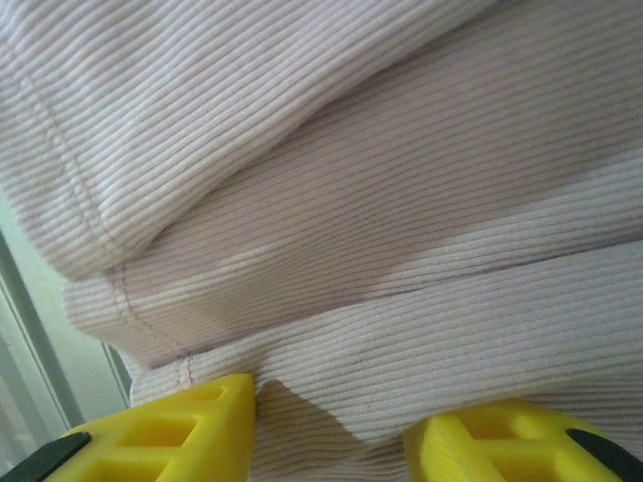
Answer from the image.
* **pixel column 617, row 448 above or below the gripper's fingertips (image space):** below
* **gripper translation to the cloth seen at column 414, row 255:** right 1.8 cm; up 3.5 cm; forward 0.1 cm
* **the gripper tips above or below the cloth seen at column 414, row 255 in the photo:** below
